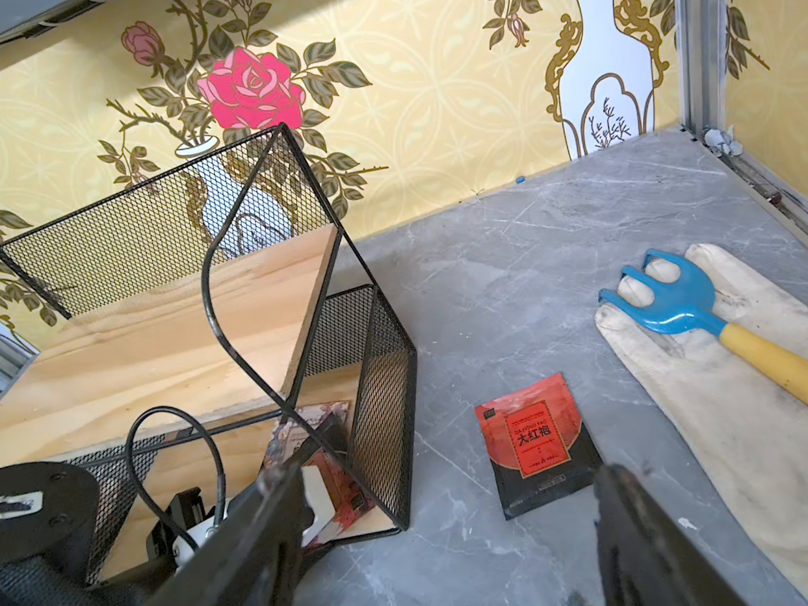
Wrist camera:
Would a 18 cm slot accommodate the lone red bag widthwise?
Yes

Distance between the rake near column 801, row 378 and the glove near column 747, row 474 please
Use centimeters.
6.9 cm

